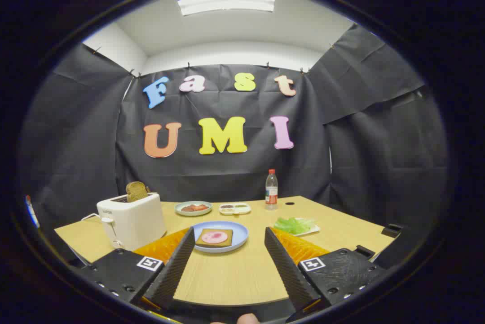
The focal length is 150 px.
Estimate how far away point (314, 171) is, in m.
1.05
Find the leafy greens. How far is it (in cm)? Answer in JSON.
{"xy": [292, 224], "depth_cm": 43.1}
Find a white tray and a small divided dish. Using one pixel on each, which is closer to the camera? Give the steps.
White tray: pixel (311, 230), depth ≈ 37.7 cm
Small divided dish: pixel (235, 208), depth ≈ 70.5 cm
Compare the depths: 37.7 < 70.5
Answer: white tray
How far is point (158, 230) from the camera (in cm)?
35.2
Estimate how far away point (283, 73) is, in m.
1.08
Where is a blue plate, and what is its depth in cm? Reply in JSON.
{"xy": [240, 235], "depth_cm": 40.2}
